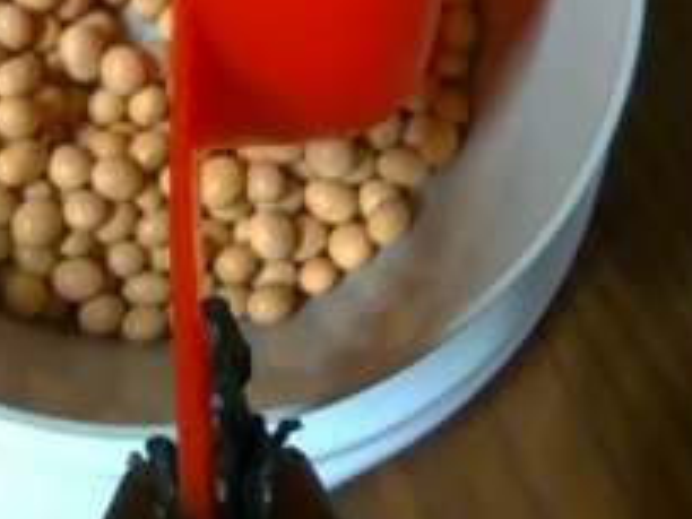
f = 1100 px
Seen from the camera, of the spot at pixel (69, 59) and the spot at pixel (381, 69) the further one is the spot at pixel (69, 59).
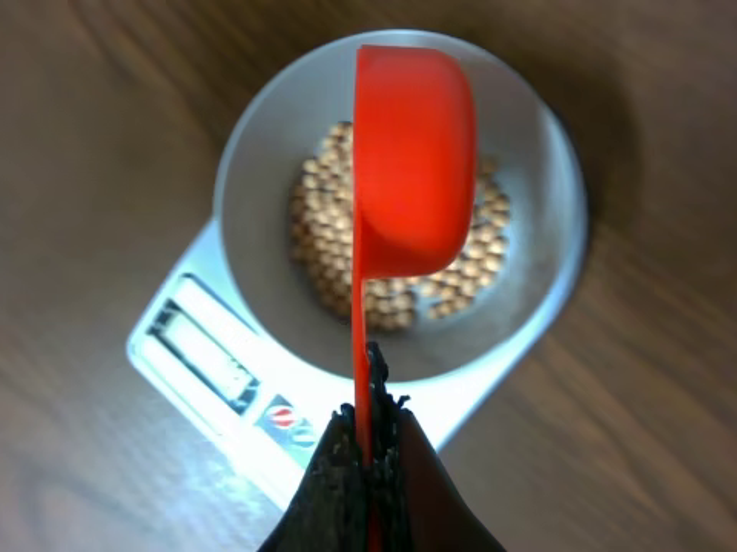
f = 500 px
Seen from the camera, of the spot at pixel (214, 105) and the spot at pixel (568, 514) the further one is the spot at pixel (214, 105).
